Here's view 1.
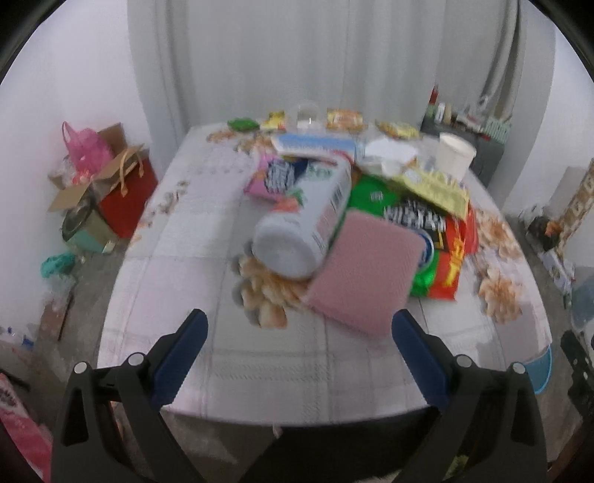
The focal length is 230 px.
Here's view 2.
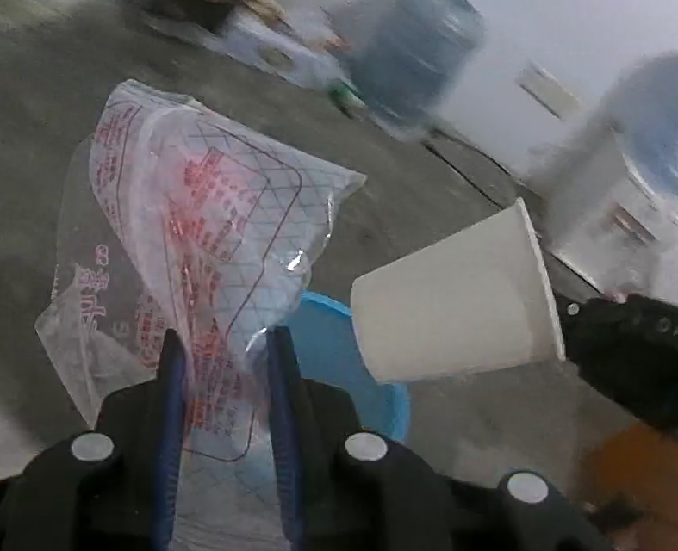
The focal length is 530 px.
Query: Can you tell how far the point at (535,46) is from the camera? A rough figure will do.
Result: ~1353 millimeters
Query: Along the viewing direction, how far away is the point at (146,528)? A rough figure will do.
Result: ~66 millimeters
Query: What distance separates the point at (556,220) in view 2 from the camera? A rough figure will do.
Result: ~1541 millimeters
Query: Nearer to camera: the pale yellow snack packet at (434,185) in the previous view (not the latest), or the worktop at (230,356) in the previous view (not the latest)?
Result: the worktop
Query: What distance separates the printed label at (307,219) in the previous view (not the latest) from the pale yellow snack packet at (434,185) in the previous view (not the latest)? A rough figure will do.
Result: ~166 millimeters
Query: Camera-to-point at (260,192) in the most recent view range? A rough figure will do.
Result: ~133 millimeters
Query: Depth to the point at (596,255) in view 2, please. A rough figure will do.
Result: ~1479 millimeters
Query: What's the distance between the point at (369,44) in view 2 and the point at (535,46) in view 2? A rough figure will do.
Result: ~490 millimeters
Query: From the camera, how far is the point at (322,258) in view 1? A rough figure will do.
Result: ~197 millimeters
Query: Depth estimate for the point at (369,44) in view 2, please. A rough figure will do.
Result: ~1368 millimeters
